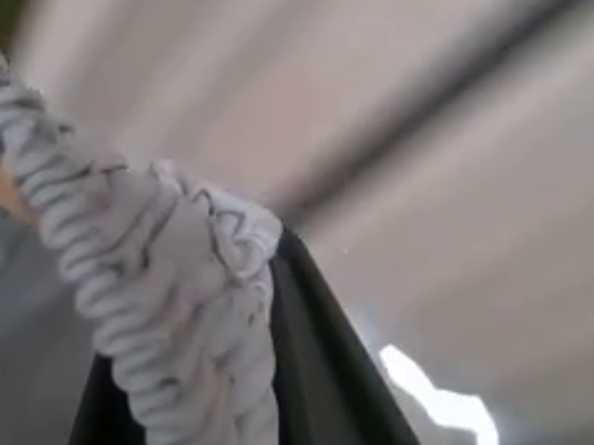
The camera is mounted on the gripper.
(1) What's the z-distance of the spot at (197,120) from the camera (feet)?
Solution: around 4.5 feet
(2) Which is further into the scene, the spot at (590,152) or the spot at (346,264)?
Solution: the spot at (346,264)
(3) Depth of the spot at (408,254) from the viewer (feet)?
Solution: around 4.9 feet
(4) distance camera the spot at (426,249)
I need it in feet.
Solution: around 4.8 feet
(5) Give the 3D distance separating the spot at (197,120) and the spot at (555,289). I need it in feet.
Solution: around 2.2 feet
